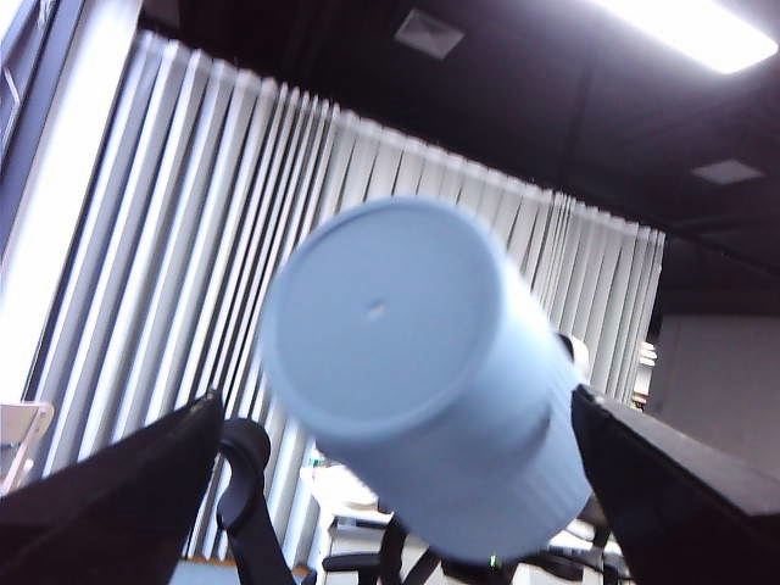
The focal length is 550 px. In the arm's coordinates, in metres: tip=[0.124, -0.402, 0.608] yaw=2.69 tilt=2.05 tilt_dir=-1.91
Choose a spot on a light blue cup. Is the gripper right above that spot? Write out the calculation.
Light blue cup: at (414, 377)
Going straight down, the gripper lands at: (381, 489)
Error right in the image ≈ 0.001 m
Error up in the image ≈ -0.021 m, ignoring height (the point only appears above the landing spot because of the viewpoint)
Image right, in the arm's axes = (cos(yaw), sin(yaw)) = (cos(2.69), sin(2.69)) = (-0.900, 0.436)
Image up, in the arm's axes = (-sin(yaw), cos(yaw)) = (-0.436, -0.900)
Move = error right * image right + error up * image up = 0.001 * (-0.900, 0.436) + (-0.021) * (-0.436, -0.900) = (0.008, 0.019) m
New position = tip + move = (0.124, -0.402) + (0.008, 0.019) = (0.132, -0.383) m
Length of the move = sqrt(0.008^2 + 0.019^2) = 0.021 m
Lined up (within 0.02 m)? 0.021 >= 0.02, so no
